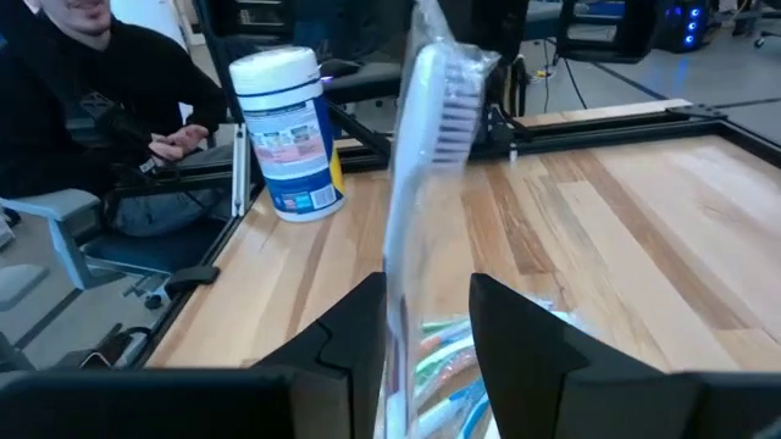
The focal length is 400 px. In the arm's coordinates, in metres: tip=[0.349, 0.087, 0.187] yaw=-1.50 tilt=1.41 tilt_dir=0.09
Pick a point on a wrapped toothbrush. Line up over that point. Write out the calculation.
Wrapped toothbrush: pixel (420, 159)
Going straight down, the gripper lands at: (429, 289)
Error right in the picture ≈ 0.002 m
Error up in the picture ≈ 0.003 m
Picture right, in the arm's axes = (cos(yaw), sin(yaw)) = (cos(-1.50), sin(-1.50)) = (0.071, -0.997)
Picture up, in the arm's axes = (-sin(yaw), cos(yaw)) = (0.997, 0.071)
Move = error right * picture right + error up * picture up = 0.002 * (0.071, -0.997) + 0.003 * (0.997, 0.071) = (0.003, -0.002) m
Target = tip + move = (0.349, 0.087) + (0.003, -0.002) = (0.352, 0.085) m
Length of the move = sqrt(0.003^2 + (-0.002)^2) = 0.004 m
Lined up before moving (within 0.02 m)? 0.004 < 0.02, so yes
